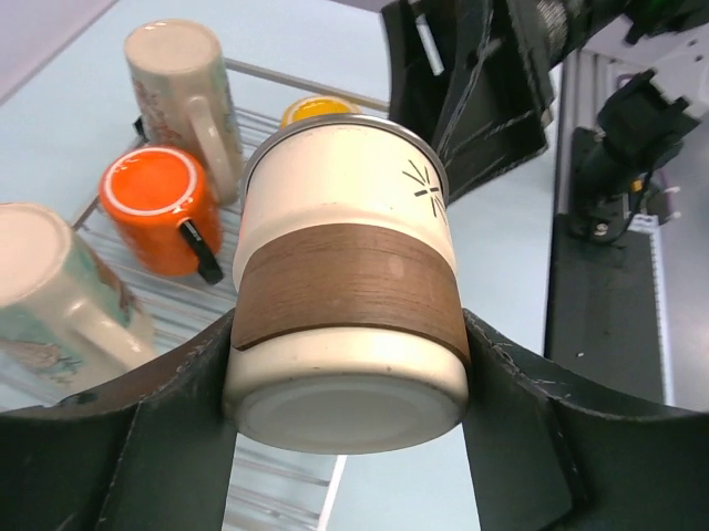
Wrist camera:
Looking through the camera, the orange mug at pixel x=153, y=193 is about 346 mm away.
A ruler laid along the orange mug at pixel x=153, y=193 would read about 114 mm.
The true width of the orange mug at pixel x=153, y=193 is 78 mm.
